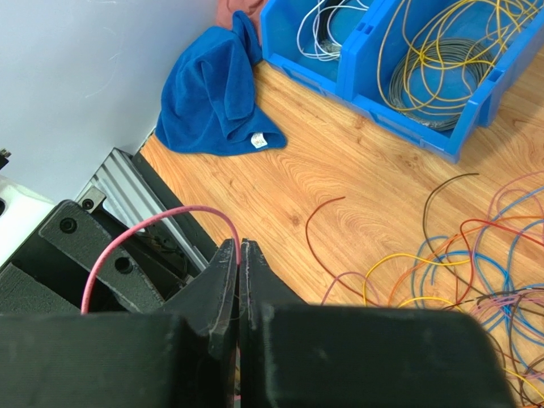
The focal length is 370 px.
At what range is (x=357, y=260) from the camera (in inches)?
19.13

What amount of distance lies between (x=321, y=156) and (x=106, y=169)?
460 mm

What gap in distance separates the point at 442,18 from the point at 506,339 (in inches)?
15.21

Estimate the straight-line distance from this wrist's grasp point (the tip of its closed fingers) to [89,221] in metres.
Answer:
0.079

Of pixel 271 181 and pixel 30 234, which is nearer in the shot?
pixel 30 234

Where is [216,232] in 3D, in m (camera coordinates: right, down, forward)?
(-0.091, 0.046, 0.590)

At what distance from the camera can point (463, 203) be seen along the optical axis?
44.8 centimetres

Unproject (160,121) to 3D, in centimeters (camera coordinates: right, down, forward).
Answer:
(-20.5, -15.2, 65.6)

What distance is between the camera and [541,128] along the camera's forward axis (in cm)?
43.1

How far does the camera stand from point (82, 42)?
56.6 cm

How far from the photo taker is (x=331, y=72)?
21.53 inches

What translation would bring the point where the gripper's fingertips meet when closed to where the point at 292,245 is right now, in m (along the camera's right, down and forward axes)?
(0.043, 0.043, 0.380)

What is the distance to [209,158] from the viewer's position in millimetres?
625

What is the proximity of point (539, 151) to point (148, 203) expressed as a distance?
577 mm

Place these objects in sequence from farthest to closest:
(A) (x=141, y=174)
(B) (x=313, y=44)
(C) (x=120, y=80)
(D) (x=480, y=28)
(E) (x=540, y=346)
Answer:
(A) (x=141, y=174) → (C) (x=120, y=80) → (B) (x=313, y=44) → (D) (x=480, y=28) → (E) (x=540, y=346)

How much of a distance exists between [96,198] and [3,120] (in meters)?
0.524

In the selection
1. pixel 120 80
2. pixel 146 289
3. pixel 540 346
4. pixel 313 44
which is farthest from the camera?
pixel 120 80

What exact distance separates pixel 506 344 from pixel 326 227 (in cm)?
23.2

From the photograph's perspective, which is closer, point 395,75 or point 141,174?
point 395,75

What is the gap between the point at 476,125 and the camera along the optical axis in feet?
1.498

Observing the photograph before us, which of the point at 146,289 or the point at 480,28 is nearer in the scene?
the point at 146,289

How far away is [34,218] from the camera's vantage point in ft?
0.573

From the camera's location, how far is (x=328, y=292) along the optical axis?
49.2cm

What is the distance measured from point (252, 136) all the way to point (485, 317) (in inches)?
15.14

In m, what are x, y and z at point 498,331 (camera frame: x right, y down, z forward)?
(0.239, 0.135, 0.407)

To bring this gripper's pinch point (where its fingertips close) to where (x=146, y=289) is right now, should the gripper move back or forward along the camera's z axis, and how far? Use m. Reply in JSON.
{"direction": "forward", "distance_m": 0.019}

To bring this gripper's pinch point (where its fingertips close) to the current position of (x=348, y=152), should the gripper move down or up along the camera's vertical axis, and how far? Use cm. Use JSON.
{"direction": "up", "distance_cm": 8.9}
